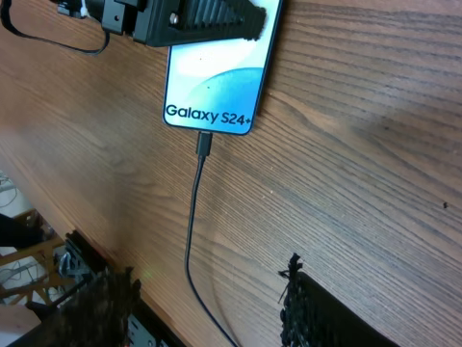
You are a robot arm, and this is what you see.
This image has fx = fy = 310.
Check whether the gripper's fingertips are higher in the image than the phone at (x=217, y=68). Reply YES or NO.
NO

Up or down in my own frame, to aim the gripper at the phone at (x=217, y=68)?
up

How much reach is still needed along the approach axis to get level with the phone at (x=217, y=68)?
about 193 millimetres

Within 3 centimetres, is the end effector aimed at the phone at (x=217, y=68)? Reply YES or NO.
NO

